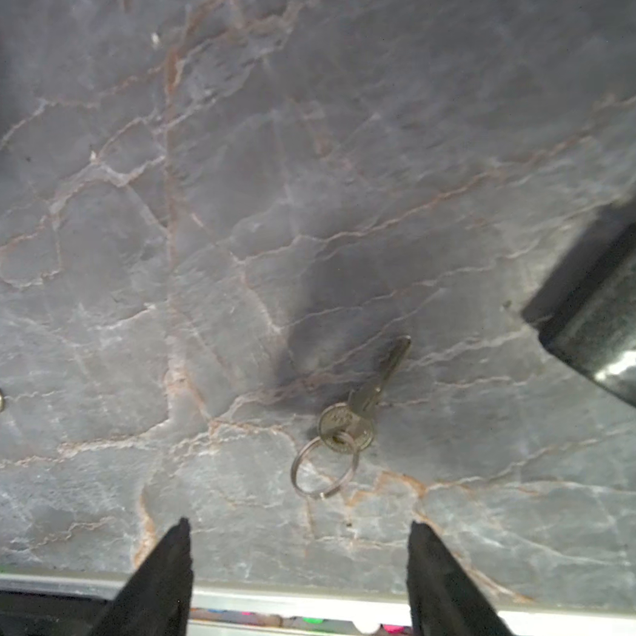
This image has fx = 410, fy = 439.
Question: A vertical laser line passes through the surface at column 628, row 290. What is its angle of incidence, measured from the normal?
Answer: 13 degrees

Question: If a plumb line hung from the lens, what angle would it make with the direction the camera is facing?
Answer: 26 degrees

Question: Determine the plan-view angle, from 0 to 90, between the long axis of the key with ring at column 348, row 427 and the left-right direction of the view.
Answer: 68 degrees

